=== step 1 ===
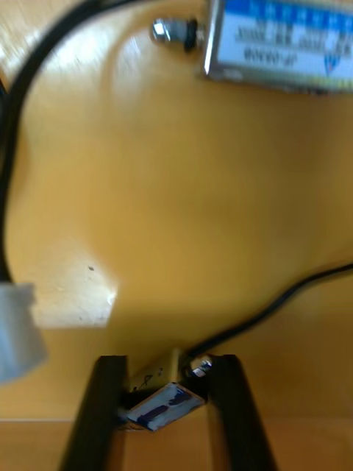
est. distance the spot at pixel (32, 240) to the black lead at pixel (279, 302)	3.2 in.
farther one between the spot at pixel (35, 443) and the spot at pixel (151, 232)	The spot at pixel (35, 443).
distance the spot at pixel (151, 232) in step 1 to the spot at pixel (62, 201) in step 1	1.0 in.
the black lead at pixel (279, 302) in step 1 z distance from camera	3.7 in.
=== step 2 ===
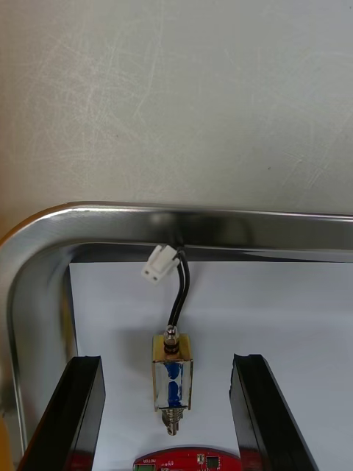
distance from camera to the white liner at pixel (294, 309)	4.9 in.
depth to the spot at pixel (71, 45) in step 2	3.9 in.
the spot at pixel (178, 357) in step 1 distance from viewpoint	3.8 in.
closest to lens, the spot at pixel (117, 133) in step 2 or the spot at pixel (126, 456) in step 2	The spot at pixel (117, 133) in step 2.
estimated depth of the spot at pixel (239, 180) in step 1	3.1 in.
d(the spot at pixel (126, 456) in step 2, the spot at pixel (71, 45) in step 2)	7.1 in.
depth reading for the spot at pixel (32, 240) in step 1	3.4 in.
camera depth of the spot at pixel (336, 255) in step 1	3.5 in.
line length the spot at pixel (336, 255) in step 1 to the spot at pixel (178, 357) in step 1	2.4 in.
